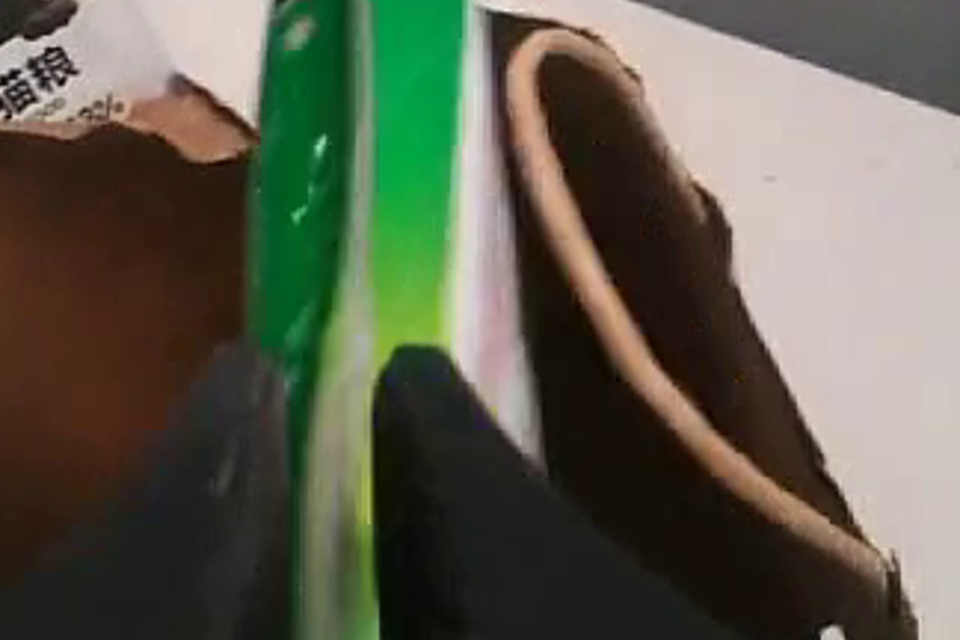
Relative to my gripper, is the paper bag @ (28, 327) on the left or the right?
Answer:
left
Along the gripper's pointing direction, how far is the fingertip plane from the paper bag @ (28, 327) in metres?
Answer:
0.232
